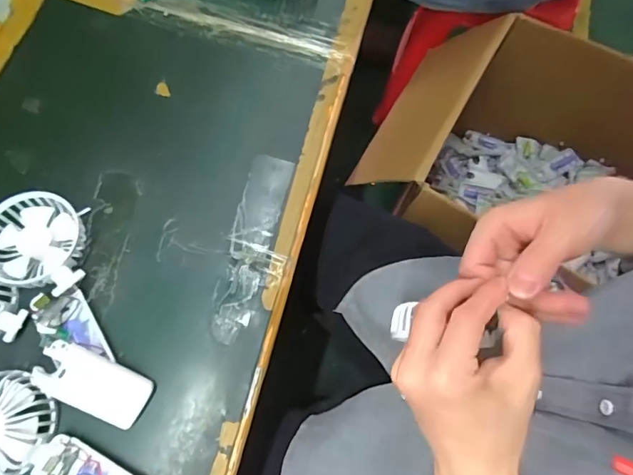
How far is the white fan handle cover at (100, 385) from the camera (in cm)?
37.9
